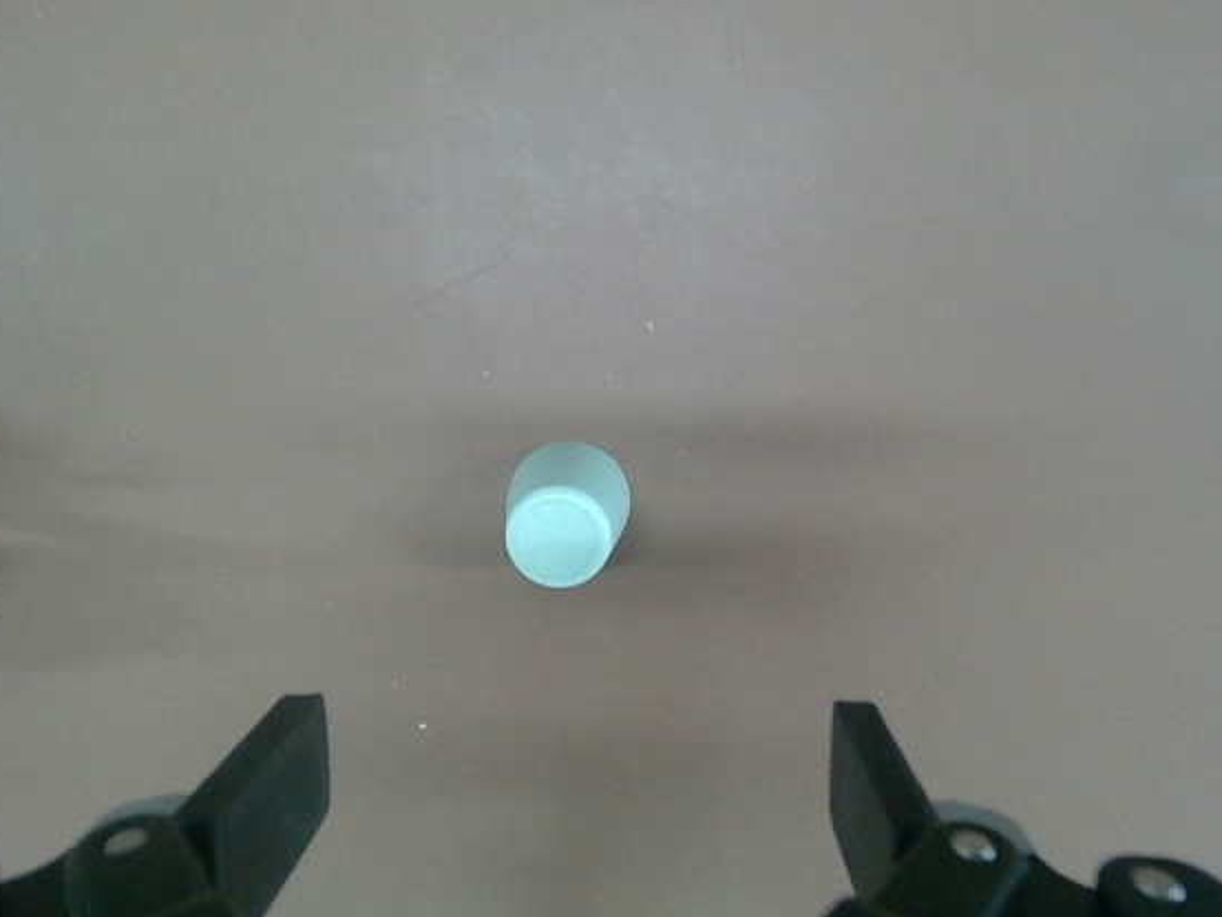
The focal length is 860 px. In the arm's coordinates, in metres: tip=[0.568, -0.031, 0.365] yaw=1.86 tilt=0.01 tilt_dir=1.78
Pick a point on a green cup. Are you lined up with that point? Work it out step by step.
Green cup: pixel (566, 518)
Spot straight below the gripper: (616, 437)
Error right in the picture ≈ -0.026 m
Error up in the picture ≈ -0.030 m
Picture right, in the arm's axes = (cos(yaw), sin(yaw)) = (cos(1.86), sin(1.86)) = (-0.285, 0.958)
Picture up, in the arm's axes = (-sin(yaw), cos(yaw)) = (-0.958, -0.285)
Move = error right · picture right + error up · picture up = -0.026 · (-0.285, 0.958) + (-0.030) · (-0.958, -0.285) = (0.036, -0.016) m
Target = tip + move = (0.568, -0.031) + (0.036, -0.016) = (0.604, -0.047) m
Length of the move = √(0.036² + (-0.016)²) = 0.039 m
Lined up (within 0.02 m)? 0.039 ≥ 0.02, so no
